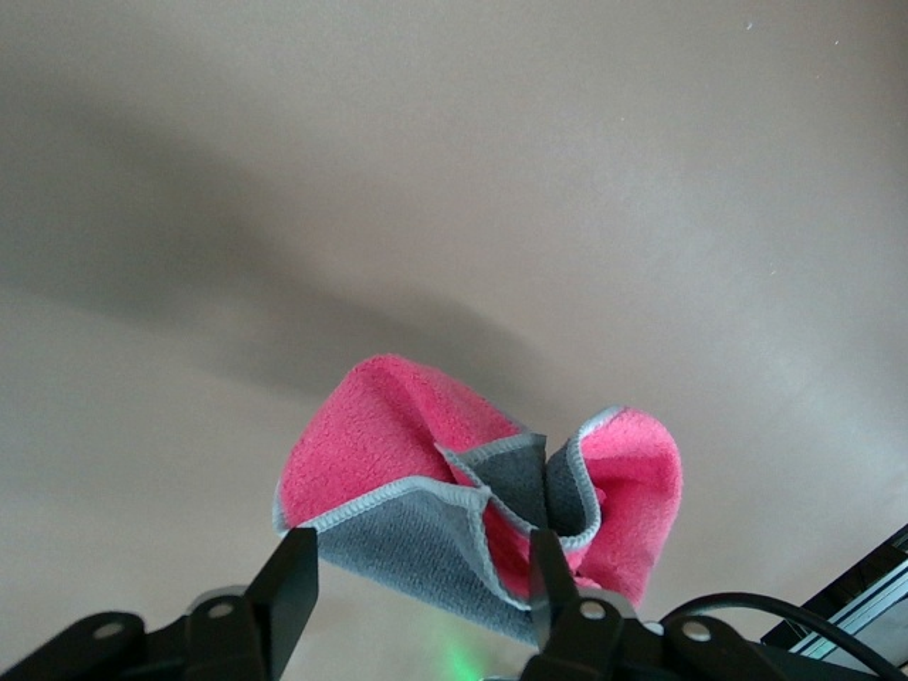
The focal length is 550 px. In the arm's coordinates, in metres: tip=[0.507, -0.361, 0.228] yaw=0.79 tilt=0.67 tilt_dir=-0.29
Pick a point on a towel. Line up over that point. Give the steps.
Towel: at (423, 488)
Where the gripper would land: (408, 513)
Offset right in the image ≈ 0.006 m
Offset up in the image ≈ 0.007 m
Image right, in the arm's axes = (cos(yaw), sin(yaw)) = (cos(0.79), sin(0.79)) = (0.704, 0.710)
Image up, in the arm's axes = (-sin(yaw), cos(yaw)) = (-0.710, 0.704)
Move = offset right × image right + offset up × image up = 0.006 × (0.704, 0.710) + 0.007 × (-0.710, 0.704) = (-0.001, 0.009) m
Goal = tip + move = (0.507, -0.361) + (-0.001, 0.009) = (0.506, -0.352) m
Length of the move = √((-0.001)² + 0.009²) = 0.009 m
Lined up to begin with (within 0.02 m)? 0.009 < 0.02, so yes
